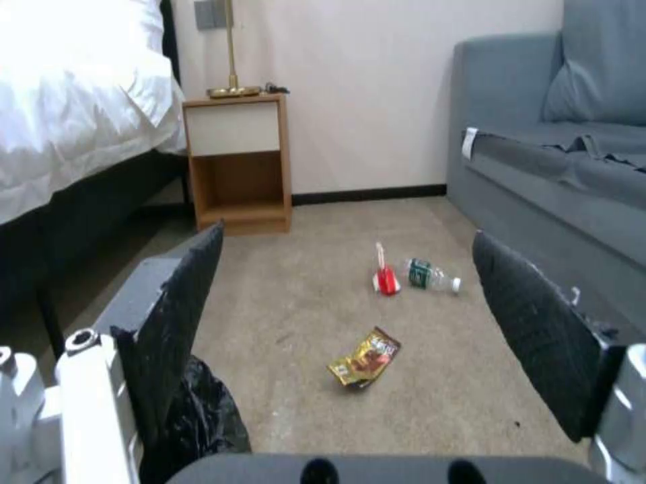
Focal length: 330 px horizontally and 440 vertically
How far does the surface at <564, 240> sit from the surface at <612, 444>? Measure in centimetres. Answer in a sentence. In the real scene, the surface at <612, 444> and the surface at <564, 240> are separated by 97.0 cm, point to point.
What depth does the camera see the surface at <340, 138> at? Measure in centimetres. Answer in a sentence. The surface at <340, 138> has a depth from the camera of 169.3 cm.
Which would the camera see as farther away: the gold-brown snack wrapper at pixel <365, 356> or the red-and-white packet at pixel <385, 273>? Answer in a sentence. Of the gold-brown snack wrapper at pixel <365, 356> and the red-and-white packet at pixel <385, 273>, the one with the larger depth is the red-and-white packet.
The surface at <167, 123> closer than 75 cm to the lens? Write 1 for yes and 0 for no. 0
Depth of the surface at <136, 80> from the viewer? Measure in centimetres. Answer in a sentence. Measured from the camera, the surface at <136, 80> is 100.6 cm away.
